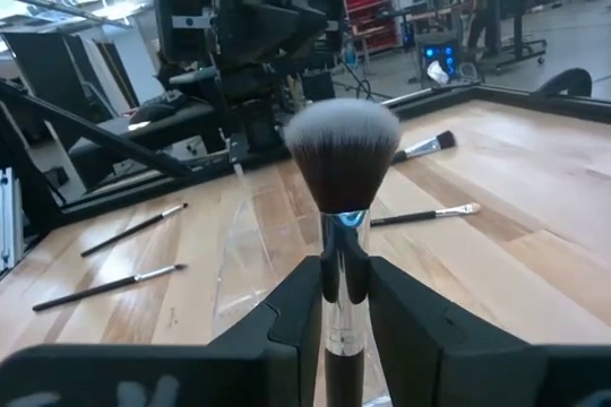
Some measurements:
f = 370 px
<question>Rotate the picture so its right edge becomes the top. Is the silver ferrule located at (344,314) now above or below the makeup brush located at (467,209)?</question>
<answer>Below</answer>
<question>Would the lens need a shorter focus distance for the silver ferrule located at (344,314) than for the makeup brush located at (467,209)?</question>
<answer>Yes</answer>
<question>If you crop this photo a little at a time from the top edge, which of the makeup brush located at (467,209) or the silver ferrule located at (344,314) gets cut off first?</question>
<answer>The makeup brush</answer>
<question>Counting sideways only, which of the silver ferrule located at (344,314) or the makeup brush located at (467,209) sits farther from the left side of the frame?</question>
<answer>The makeup brush</answer>
